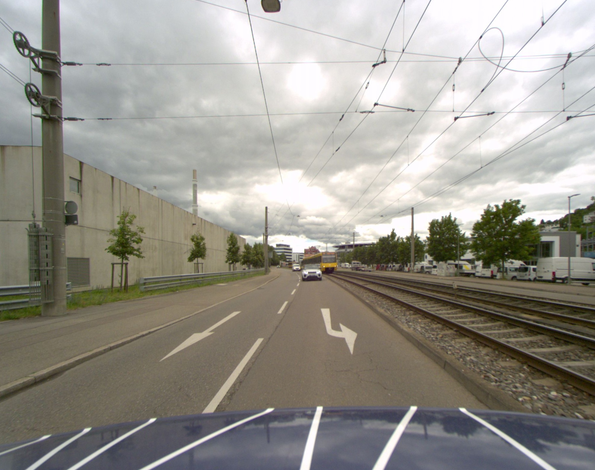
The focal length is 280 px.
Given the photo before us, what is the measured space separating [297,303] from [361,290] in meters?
4.95

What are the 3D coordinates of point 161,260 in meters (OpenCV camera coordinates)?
(-11.81, 2.41, 25.53)

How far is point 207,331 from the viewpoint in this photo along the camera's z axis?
7369mm

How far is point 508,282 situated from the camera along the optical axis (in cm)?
2062

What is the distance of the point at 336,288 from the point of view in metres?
16.9

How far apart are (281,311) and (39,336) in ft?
20.4

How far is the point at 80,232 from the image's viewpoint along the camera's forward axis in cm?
1677

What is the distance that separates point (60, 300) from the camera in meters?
8.74

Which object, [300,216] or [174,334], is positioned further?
[300,216]

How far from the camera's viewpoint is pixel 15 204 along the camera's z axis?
15.1 m

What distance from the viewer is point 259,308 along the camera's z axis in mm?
10845

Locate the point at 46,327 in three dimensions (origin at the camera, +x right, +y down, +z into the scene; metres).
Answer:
(-6.61, 2.50, 7.76)

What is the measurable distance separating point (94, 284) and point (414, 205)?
43.3m

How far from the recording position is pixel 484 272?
3111 centimetres

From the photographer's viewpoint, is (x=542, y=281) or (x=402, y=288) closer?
(x=402, y=288)

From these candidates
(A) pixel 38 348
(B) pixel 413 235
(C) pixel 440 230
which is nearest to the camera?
(A) pixel 38 348

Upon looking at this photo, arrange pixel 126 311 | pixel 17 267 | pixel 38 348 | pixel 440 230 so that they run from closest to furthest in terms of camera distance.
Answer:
pixel 38 348 < pixel 126 311 < pixel 17 267 < pixel 440 230

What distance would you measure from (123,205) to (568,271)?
36.0 m

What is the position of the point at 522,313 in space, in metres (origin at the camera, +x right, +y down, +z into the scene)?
(6.85, 2.37, 7.65)

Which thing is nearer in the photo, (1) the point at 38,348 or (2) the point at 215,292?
(1) the point at 38,348

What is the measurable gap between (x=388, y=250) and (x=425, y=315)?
55.7m

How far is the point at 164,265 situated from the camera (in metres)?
26.0

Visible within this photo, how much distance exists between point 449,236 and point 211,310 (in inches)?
1373
